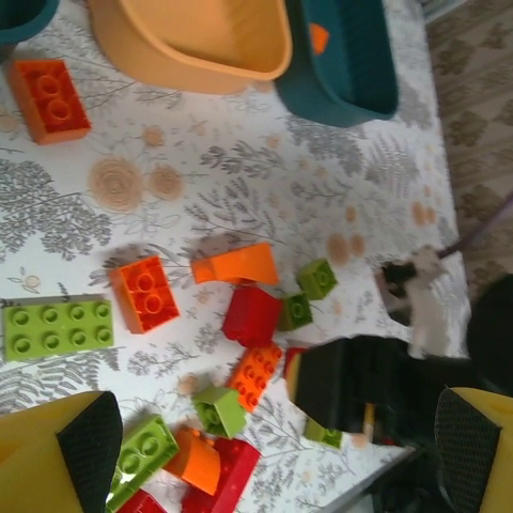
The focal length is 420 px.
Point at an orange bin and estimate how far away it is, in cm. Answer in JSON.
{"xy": [215, 47], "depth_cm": 39.0}
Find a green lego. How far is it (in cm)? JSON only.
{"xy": [39, 330], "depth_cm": 25.0}
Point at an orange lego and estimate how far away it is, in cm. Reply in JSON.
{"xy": [42, 84], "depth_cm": 26.4}
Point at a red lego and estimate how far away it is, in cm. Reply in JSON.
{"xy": [241, 456], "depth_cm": 31.0}
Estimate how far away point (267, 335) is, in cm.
34.8
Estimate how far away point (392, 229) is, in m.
0.57
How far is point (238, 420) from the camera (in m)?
0.31
